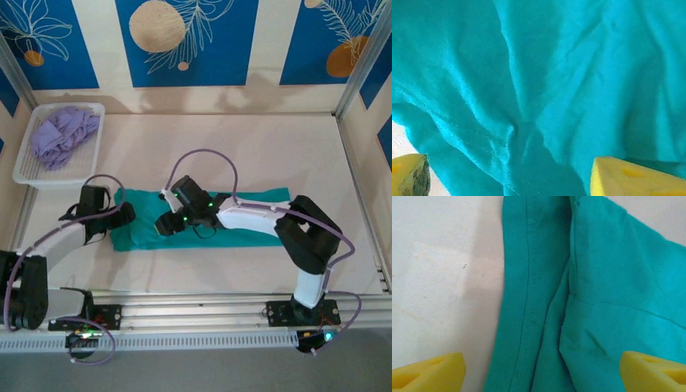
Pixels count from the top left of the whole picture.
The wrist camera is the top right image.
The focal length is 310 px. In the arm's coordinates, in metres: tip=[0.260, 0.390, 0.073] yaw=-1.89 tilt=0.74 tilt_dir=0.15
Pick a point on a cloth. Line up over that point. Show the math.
Cloth: pixel (587, 11)
Going straight down, the gripper lands at: (554, 151)
Offset right in the image ≈ 0.018 m
Offset up in the image ≈ 0.064 m
Image right, in the arm's axes = (cos(yaw), sin(yaw)) = (cos(-1.89), sin(-1.89)) = (-0.314, -0.949)
Image up, in the arm's axes = (-sin(yaw), cos(yaw)) = (0.949, -0.314)
Move = offset right × image right + offset up × image up = 0.018 × (-0.314, -0.949) + 0.064 × (0.949, -0.314) = (0.055, -0.037) m
Target = tip + move = (0.260, 0.390) + (0.055, -0.037) = (0.315, 0.353) m
Distance to move = √(0.055² + (-0.037)²) = 0.066 m
Lined up before moving (within 0.02 m)? 0.066 ≥ 0.02, so no
